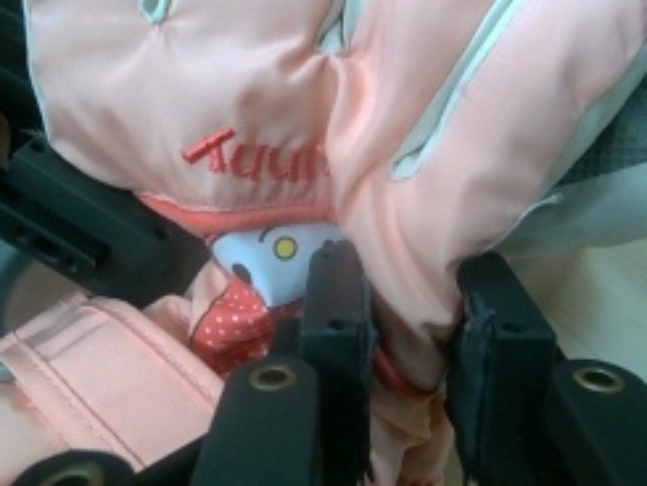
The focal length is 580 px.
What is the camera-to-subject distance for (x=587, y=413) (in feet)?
0.202

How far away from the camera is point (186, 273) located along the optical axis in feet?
0.326

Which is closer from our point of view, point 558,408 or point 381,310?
point 558,408

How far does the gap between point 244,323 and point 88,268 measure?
2.6 centimetres

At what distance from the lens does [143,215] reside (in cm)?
9.4

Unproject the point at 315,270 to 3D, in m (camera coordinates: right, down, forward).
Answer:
(-0.001, 0.004, 0.087)

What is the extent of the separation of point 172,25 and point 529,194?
2.20 inches

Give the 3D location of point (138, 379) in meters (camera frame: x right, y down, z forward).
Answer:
(-0.028, 0.021, 0.088)

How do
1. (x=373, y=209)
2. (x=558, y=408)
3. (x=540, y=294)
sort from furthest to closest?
(x=540, y=294), (x=373, y=209), (x=558, y=408)

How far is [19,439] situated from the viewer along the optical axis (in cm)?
8.3

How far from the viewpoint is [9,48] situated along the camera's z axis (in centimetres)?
13.3

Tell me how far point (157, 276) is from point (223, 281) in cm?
1.1

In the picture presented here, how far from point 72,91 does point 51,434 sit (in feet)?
0.165

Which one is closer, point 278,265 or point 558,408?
point 558,408

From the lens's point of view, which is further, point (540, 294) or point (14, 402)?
point (540, 294)

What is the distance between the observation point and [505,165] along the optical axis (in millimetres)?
78

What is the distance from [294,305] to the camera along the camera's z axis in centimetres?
9.3

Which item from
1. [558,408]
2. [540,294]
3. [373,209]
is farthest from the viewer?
[540,294]

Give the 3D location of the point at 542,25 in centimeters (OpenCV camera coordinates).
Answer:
(2.9, -2.8, 7.5)

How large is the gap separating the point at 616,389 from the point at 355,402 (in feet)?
0.104

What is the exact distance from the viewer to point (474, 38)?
0.079 meters

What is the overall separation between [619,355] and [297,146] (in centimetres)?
23.4

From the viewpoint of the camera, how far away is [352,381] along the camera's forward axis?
7.3cm
